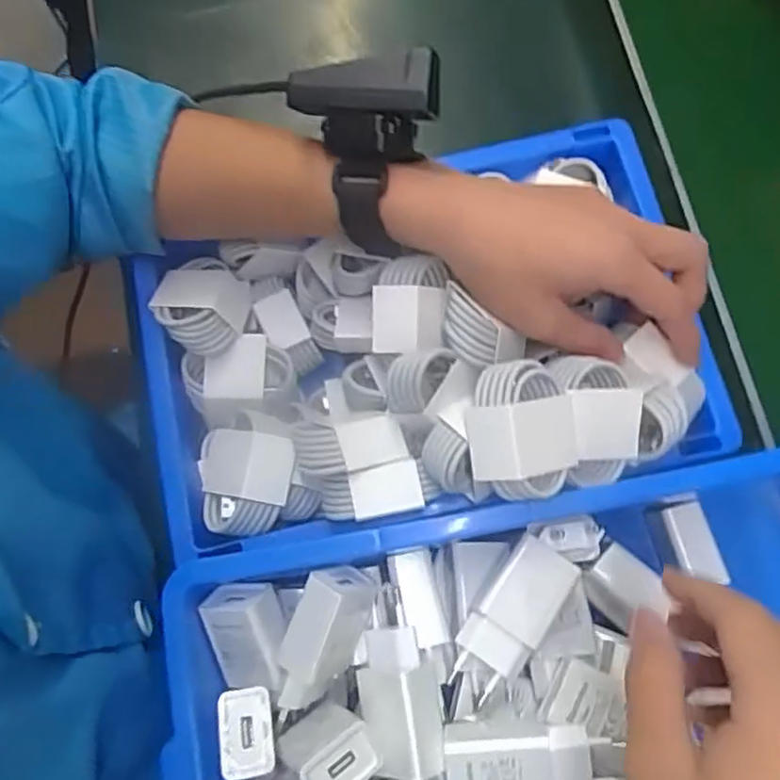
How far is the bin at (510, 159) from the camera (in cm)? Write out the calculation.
Edge pixels: (156, 458), (707, 335)
Real size: about 31.2 cm
Size in pixels = sqrt((707 - 156)^2 + (458 - 335)^2) = 565 px
Focal length: about 680 px
Distance from the camera = focal length * real size / size in pixels = 680 * 31.2 / 565 = 37.6 cm
